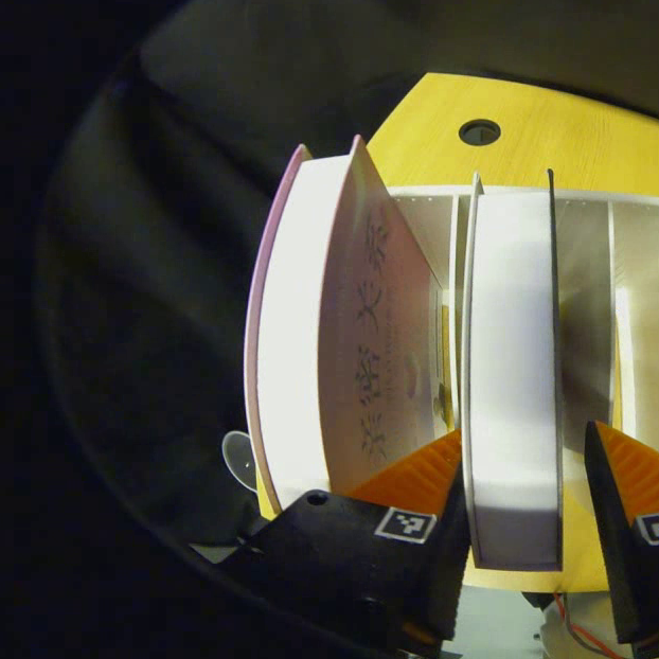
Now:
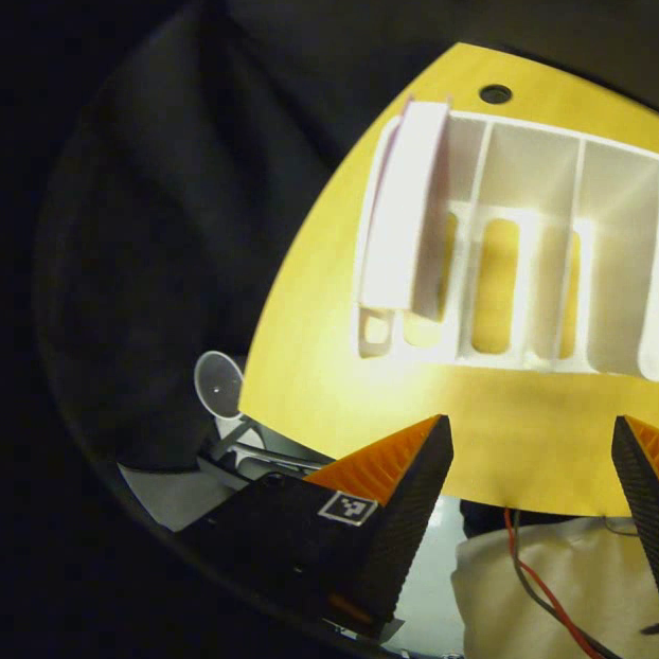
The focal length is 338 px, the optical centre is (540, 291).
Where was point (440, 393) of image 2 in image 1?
hidden
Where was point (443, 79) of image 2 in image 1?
[415, 122]
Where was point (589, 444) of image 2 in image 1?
hidden
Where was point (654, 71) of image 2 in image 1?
out of view
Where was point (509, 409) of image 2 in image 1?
hidden
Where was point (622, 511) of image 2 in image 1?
out of view
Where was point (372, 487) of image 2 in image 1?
on the gripper
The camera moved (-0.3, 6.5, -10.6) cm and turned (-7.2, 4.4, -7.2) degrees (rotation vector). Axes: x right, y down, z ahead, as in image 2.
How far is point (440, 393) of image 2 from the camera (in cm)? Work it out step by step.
In image 1: hidden, so can't triangulate
Depth by eye ≈ 40.1 cm
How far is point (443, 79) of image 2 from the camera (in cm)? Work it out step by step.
In image 1: (415, 122)
Lens distortion: too large to triangulate
Depth by eye ≈ 44.2 cm
